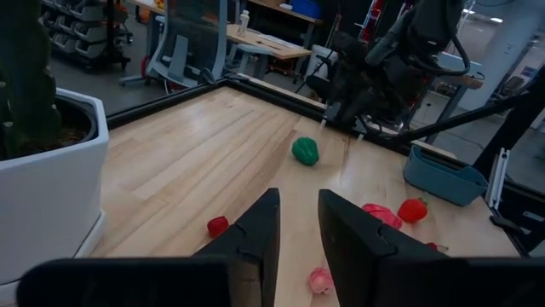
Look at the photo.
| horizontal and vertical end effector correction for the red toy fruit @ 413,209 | 9 inches right, then 7 inches down |
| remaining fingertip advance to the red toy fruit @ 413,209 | 12 inches |
